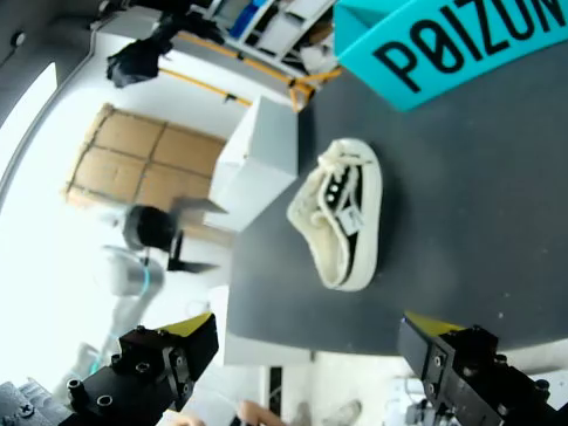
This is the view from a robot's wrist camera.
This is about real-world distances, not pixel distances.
Euclidean the point at x=401, y=383–the point at x=265, y=89: 2472 mm
measured depth of the point at x=295, y=335: 447 mm
camera-to-point at x=127, y=176 distance: 1426 mm
